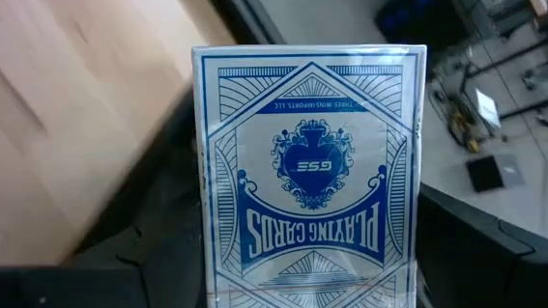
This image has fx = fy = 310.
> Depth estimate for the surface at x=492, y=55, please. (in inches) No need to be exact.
120 inches.
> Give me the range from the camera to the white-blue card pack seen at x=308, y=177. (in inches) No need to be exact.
3 inches.
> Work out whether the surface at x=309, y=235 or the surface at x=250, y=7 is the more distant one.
The surface at x=250, y=7.
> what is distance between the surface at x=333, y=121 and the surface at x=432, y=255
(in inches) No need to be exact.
2 inches.
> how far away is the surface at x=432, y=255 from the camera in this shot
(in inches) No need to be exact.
3 inches.
